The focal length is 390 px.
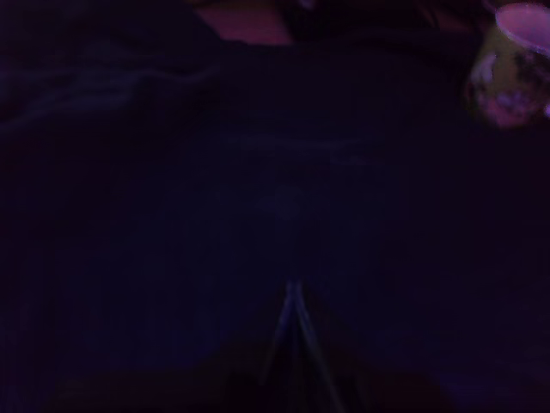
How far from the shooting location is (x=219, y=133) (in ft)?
1.010

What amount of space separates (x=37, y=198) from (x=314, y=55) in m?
0.275

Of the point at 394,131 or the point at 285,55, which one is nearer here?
the point at 394,131

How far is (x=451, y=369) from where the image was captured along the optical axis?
0.693 feet

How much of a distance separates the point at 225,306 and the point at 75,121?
158mm

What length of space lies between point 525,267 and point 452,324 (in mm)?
76

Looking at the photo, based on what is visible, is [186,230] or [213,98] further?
[213,98]

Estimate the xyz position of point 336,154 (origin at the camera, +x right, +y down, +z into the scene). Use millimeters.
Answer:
(47, -44, 309)

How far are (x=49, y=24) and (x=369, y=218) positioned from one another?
292mm

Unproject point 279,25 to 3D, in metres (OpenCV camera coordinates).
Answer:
(0.003, -0.211, 0.445)

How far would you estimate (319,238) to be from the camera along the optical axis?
25.8 centimetres

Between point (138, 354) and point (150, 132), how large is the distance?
16.1 centimetres

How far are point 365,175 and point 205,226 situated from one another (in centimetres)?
12.9

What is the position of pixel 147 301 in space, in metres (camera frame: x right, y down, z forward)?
(-0.073, 0.052, 0.219)

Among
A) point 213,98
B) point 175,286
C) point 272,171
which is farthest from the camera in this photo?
point 213,98

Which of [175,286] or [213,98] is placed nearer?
[175,286]

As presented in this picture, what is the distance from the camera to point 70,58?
1.011 ft

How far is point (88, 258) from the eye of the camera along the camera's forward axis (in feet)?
0.755

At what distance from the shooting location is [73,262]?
8.92 inches

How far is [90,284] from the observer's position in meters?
0.221

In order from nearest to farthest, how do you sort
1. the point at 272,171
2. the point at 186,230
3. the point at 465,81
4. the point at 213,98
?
the point at 186,230, the point at 272,171, the point at 213,98, the point at 465,81

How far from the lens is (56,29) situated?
12.17 inches

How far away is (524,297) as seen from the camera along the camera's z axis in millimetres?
244
